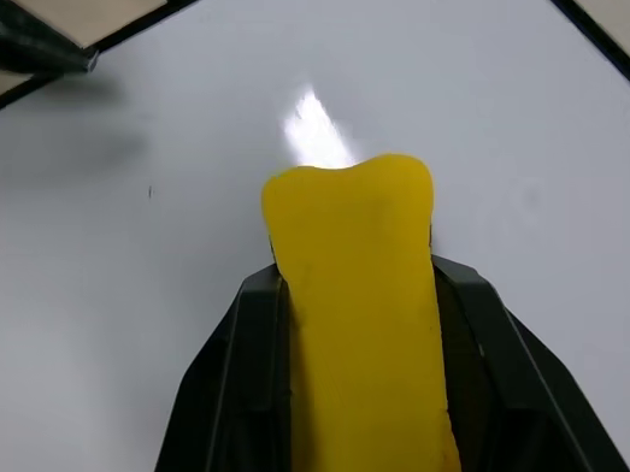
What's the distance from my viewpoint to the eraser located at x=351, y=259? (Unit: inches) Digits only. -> 3.5
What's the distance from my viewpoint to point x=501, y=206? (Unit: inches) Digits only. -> 4.4
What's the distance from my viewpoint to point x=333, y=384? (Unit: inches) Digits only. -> 3.1
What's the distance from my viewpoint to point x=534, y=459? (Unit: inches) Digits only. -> 2.5
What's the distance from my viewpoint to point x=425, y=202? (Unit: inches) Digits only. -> 3.7
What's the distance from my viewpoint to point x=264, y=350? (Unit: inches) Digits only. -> 2.8
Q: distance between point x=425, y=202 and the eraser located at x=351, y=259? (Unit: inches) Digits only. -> 0.8
